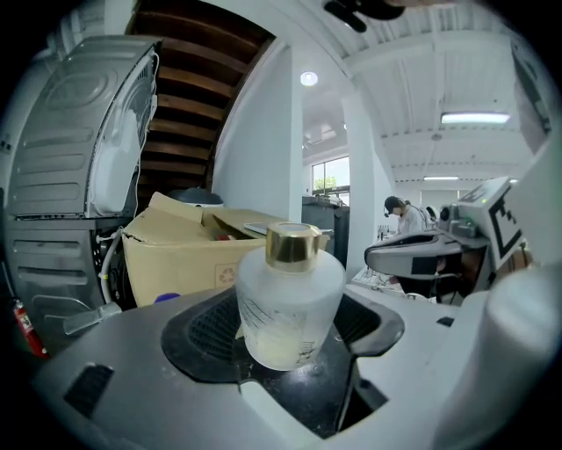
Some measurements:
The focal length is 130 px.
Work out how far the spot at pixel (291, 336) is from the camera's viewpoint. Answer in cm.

7.4 centimetres

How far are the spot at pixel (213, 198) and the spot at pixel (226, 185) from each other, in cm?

34.8 centimetres

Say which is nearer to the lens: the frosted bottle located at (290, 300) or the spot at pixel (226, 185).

the frosted bottle located at (290, 300)

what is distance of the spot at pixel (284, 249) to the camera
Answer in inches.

3.0 inches

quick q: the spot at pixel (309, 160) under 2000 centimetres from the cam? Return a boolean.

true

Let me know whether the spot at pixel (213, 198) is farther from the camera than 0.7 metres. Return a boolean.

true

